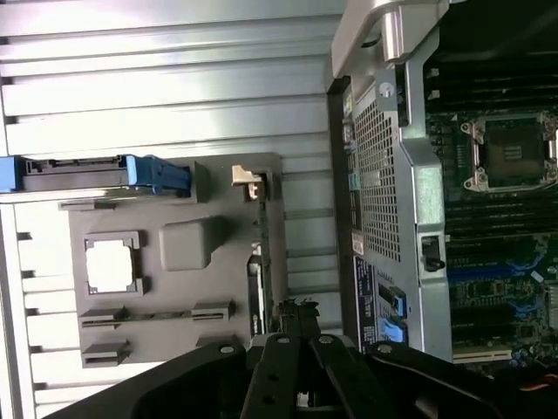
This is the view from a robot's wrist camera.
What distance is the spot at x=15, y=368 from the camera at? 36.2 cm.
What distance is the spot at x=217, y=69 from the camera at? 34.8 cm.
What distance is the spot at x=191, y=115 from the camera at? 35.0 cm.
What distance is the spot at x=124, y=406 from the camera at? 7.4 cm.
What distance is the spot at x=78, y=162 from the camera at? 19.8 cm.
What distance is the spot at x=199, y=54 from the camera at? 34.7 cm.
